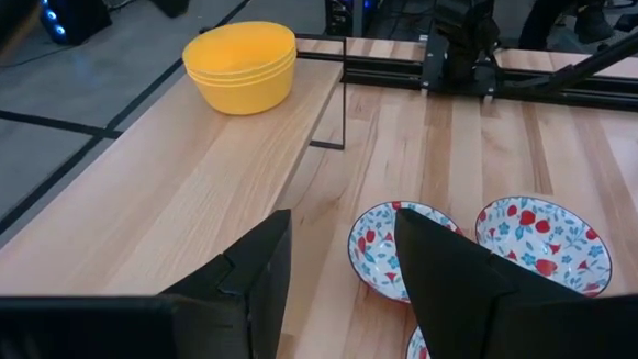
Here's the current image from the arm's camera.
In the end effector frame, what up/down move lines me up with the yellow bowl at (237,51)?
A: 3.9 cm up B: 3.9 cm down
A
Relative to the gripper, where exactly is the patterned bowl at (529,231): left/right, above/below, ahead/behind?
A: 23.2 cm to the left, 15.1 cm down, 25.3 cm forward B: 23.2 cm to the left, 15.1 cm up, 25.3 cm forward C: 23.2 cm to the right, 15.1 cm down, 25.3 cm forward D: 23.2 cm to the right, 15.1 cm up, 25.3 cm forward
C
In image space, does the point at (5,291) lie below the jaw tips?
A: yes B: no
A
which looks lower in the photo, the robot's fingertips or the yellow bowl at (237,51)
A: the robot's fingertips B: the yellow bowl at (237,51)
A
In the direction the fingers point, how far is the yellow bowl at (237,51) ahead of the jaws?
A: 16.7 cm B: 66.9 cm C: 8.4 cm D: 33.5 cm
D
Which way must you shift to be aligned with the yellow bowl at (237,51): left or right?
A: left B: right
A
